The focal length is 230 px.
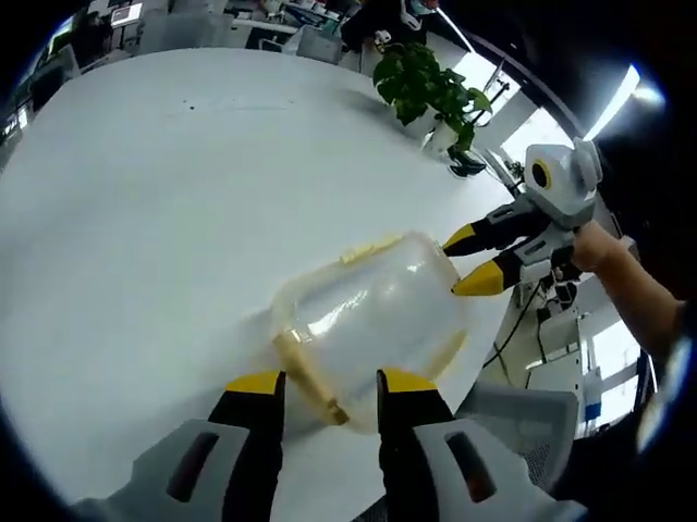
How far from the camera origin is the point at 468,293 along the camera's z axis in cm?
18.6

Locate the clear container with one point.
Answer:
(365, 326)

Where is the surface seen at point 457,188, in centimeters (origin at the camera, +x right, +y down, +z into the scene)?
(32.9, -21.4, 58.1)

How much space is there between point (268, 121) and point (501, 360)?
2.260 meters

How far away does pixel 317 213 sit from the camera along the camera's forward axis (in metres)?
0.271

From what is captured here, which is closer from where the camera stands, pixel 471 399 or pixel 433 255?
pixel 433 255

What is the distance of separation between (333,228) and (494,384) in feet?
1.046

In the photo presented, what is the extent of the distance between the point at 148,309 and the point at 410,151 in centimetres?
61.3

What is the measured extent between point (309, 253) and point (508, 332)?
7.705ft

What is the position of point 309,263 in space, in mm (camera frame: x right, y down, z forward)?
(-34, 1, 232)

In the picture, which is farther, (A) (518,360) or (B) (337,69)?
(A) (518,360)

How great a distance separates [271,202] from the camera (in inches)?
9.67

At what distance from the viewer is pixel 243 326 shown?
0.172m

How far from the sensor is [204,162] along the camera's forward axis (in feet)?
0.744

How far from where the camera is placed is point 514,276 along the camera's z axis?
0.162m

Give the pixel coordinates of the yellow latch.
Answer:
[308,378]

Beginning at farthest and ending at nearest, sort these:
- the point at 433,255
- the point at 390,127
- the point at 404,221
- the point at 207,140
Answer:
the point at 390,127, the point at 404,221, the point at 207,140, the point at 433,255

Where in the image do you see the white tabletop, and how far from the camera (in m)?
(162, 218), 0.174 m

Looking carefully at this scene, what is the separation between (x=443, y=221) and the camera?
0.426m

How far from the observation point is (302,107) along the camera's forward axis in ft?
1.326
